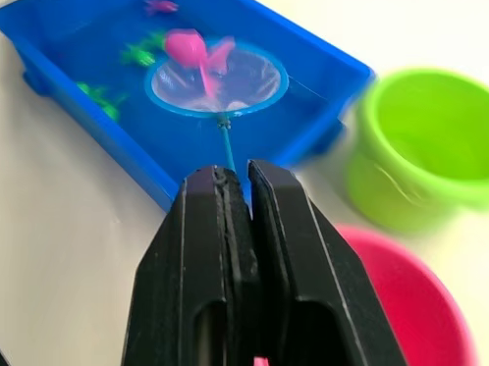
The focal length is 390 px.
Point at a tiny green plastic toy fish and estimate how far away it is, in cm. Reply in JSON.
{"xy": [136, 55], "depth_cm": 38.8}
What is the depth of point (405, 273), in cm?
22.4
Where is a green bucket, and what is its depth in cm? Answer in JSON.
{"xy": [443, 144], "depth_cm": 31.0}
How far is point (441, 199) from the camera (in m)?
0.237
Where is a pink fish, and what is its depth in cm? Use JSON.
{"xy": [154, 6], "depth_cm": 43.2}
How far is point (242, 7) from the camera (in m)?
0.366
